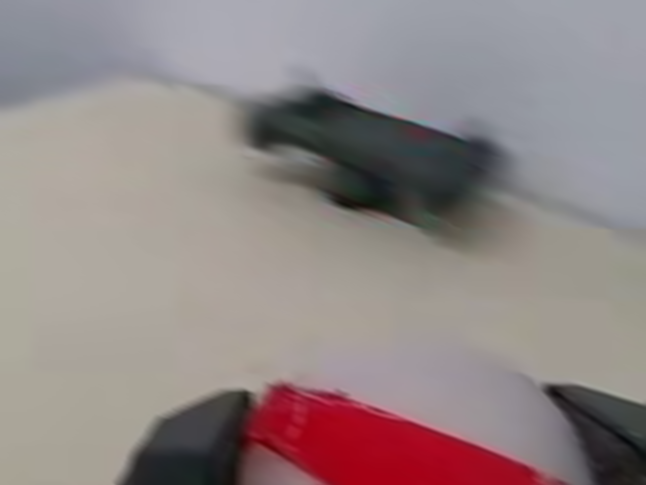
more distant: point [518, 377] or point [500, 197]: Point [500, 197]
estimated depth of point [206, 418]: 8.4 centimetres
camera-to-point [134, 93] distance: 92.2 centimetres
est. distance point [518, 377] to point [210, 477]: 3.3 centimetres
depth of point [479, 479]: 7.4 centimetres
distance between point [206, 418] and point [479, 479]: 2.7 centimetres
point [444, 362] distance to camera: 8.7 centimetres
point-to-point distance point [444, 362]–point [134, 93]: 87.4 centimetres
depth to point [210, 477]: 7.2 centimetres
